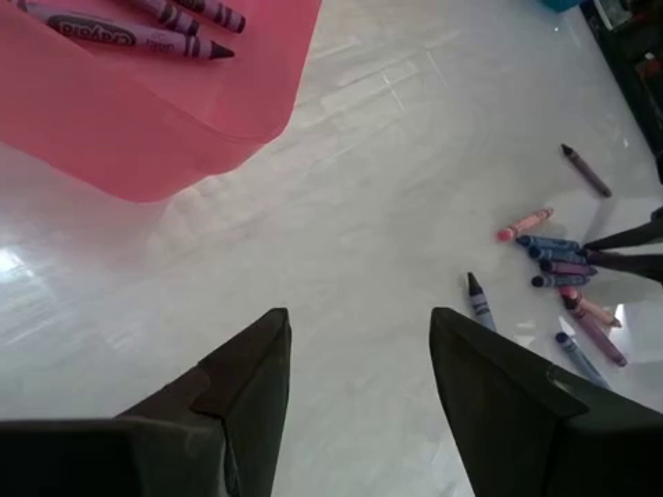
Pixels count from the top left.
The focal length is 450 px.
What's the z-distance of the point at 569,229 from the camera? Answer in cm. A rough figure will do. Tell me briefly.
Around 40cm.

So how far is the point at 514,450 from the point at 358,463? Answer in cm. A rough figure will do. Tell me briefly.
Estimated: 13cm.

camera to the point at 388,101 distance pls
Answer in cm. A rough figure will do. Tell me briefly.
29cm.

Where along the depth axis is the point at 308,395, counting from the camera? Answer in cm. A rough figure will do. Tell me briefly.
Its depth is about 18cm.

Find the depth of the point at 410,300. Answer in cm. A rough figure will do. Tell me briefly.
Its depth is about 24cm.

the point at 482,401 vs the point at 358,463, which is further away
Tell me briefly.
The farther one is the point at 358,463.

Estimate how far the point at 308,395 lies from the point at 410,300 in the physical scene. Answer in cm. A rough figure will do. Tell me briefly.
approx 8cm

